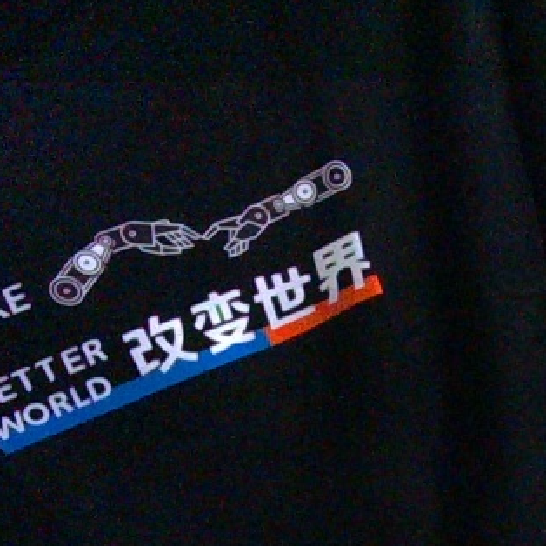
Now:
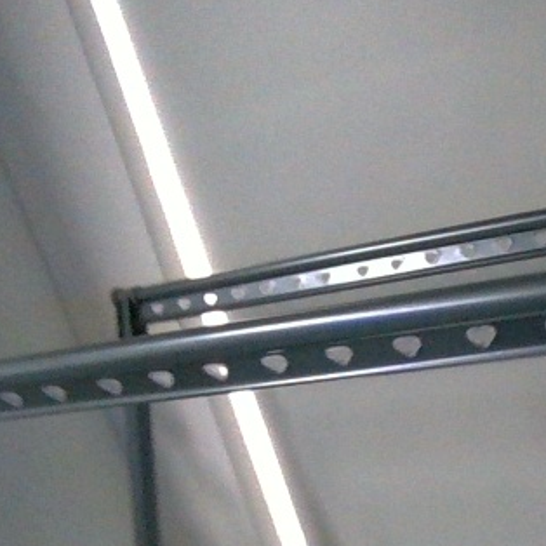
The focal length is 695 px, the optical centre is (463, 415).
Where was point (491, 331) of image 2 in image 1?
out of view
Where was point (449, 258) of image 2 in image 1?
out of view
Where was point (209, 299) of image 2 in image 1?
out of view
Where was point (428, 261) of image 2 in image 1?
out of view
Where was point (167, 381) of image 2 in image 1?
out of view
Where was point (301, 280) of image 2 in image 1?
out of view
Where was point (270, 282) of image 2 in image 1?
out of view
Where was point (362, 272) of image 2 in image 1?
out of view
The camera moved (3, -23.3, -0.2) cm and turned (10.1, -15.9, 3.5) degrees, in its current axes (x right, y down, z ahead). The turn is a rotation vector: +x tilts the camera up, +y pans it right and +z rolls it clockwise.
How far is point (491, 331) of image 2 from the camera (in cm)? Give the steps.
Same point in image 1: out of view, so can't triangulate
Estimated depth ≈ 43.6 cm
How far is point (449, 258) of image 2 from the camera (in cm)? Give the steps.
Same point in image 1: out of view, so can't triangulate
Estimated depth ≈ 87.2 cm
